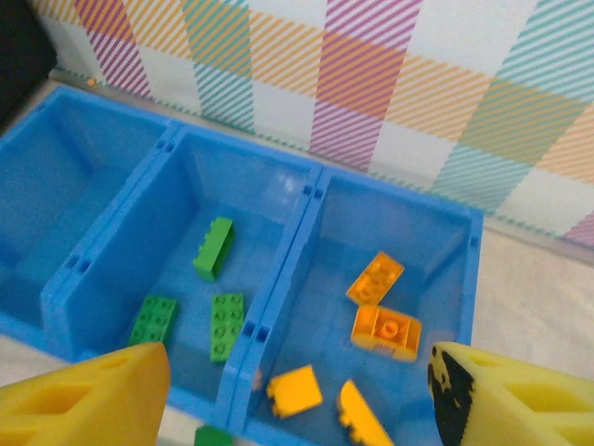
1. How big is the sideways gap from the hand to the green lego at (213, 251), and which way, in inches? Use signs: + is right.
-3.4
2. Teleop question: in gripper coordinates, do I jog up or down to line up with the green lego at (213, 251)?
down
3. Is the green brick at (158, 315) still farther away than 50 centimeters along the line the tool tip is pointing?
No
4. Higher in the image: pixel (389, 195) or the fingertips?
Pixel (389, 195)
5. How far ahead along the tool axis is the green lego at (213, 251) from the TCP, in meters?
0.264
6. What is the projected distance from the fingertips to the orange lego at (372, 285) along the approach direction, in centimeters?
24.7
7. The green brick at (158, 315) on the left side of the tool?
Yes
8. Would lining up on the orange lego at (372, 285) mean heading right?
Yes
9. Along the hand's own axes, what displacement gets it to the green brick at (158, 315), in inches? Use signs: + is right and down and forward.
(-5.3, 6.6, 8.4)
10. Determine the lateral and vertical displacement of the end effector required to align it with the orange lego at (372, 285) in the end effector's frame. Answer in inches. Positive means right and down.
(3.2, 6.1)
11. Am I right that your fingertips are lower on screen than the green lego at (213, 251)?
Yes
